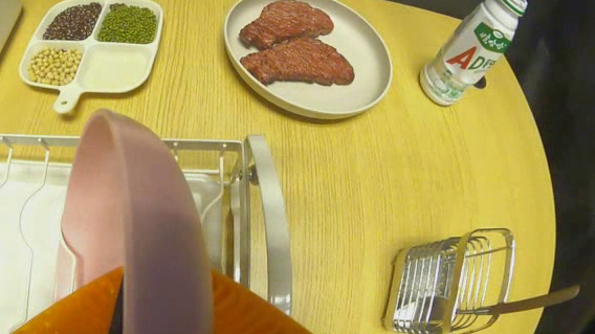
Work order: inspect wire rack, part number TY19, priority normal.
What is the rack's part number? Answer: TY19
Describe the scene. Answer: A light wooden table with a rounded edge holds a plate of meat, a divided dish of beans, a white bottle and a small wire basket. On the left is a wire rack with a white tray, and a pink item is held close to the camera by orange gripper fingers.
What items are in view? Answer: Meat on a plate, divided dish of beans, white bottle, wire basket, metal rack, pink item, orange gripper fingers
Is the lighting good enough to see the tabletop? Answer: Yes, the tabletop is brightly and clearly lit.
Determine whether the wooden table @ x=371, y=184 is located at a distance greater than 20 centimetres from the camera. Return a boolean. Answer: true
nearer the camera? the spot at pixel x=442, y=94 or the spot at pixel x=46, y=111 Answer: the spot at pixel x=46, y=111
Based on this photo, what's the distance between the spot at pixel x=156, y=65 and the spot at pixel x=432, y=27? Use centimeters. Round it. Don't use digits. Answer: forty-three centimetres
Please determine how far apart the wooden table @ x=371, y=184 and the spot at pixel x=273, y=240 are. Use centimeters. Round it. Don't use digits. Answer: nineteen centimetres
